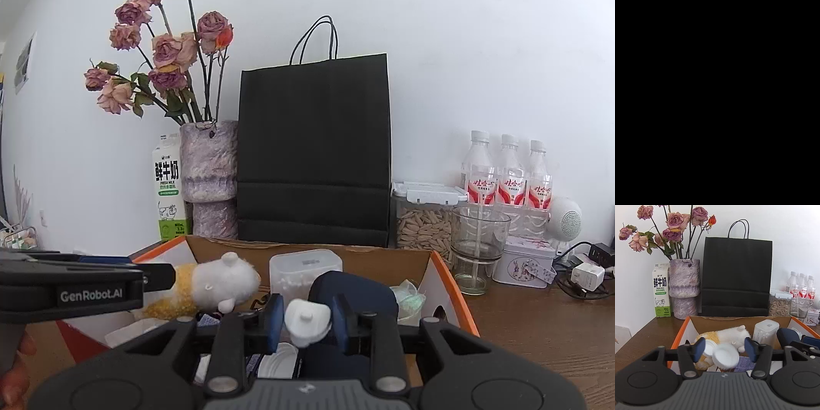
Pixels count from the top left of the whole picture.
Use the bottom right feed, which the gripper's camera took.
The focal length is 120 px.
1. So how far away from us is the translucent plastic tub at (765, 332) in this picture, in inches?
9.2 in
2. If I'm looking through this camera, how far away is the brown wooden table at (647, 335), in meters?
0.340 m
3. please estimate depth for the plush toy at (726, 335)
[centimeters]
23.4 cm
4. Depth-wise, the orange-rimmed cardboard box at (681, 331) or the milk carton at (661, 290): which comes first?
The orange-rimmed cardboard box
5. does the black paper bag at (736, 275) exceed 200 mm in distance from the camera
Yep
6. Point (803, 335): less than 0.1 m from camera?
Nope
